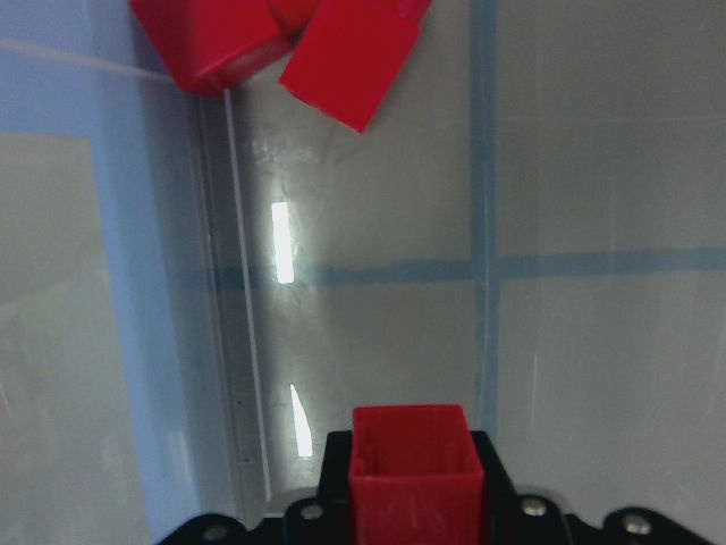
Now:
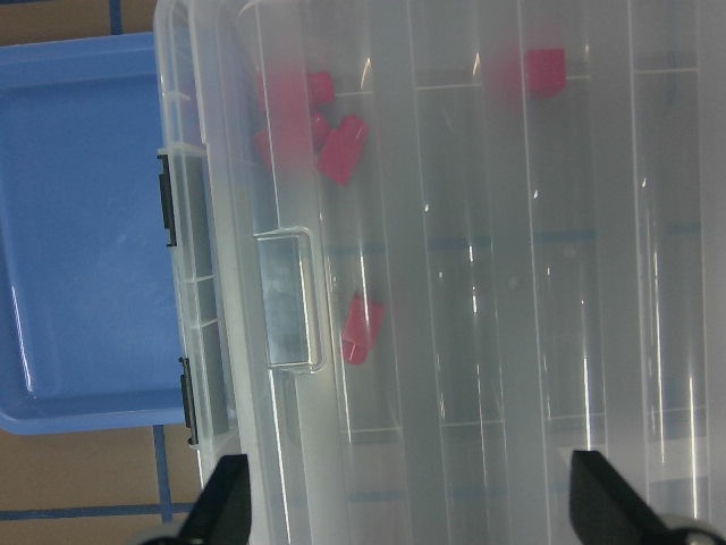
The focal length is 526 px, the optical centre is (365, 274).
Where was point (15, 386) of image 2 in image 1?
out of view
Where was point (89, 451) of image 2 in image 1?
out of view
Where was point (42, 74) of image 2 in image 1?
out of view
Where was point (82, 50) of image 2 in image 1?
out of view
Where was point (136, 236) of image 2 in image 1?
out of view
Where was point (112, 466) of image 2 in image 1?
out of view
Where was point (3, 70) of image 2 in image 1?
out of view
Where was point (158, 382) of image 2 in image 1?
out of view
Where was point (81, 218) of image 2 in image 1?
out of view
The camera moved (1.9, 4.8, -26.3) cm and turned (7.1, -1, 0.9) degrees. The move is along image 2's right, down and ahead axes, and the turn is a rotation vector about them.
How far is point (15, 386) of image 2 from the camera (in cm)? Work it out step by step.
Match in image 1: out of view, so can't triangulate
Estimated depth ≈ 48.2 cm
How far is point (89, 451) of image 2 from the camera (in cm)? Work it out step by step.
Match in image 1: out of view, so can't triangulate
Estimated depth ≈ 50.1 cm
